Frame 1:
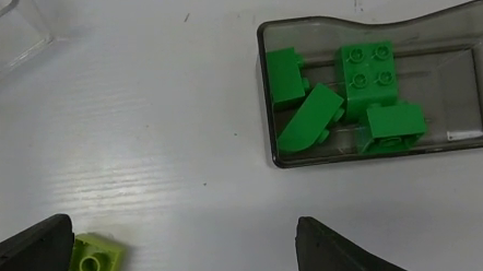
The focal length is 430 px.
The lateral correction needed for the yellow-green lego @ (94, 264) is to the left.
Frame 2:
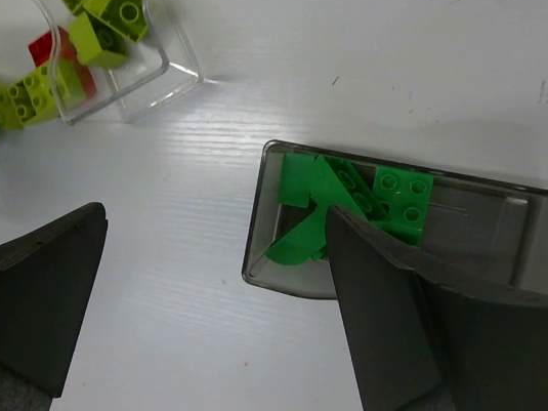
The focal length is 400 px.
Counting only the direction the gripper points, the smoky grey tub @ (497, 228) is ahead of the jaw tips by 4.3 cm.
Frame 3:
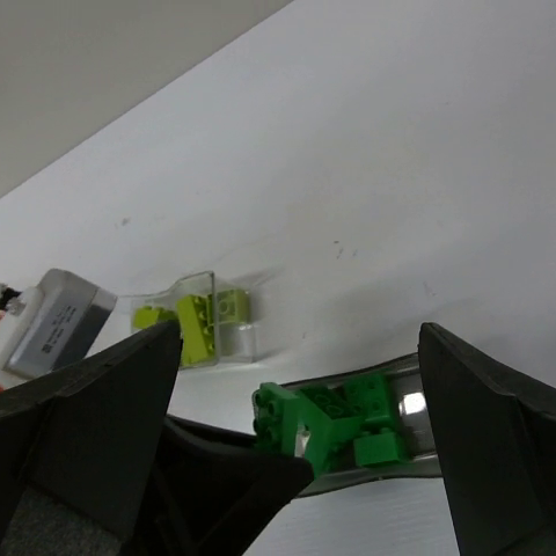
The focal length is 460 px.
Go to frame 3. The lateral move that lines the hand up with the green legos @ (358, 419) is 3.8 cm right.
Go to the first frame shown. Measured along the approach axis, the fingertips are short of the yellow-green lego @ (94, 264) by 5.4 cm.
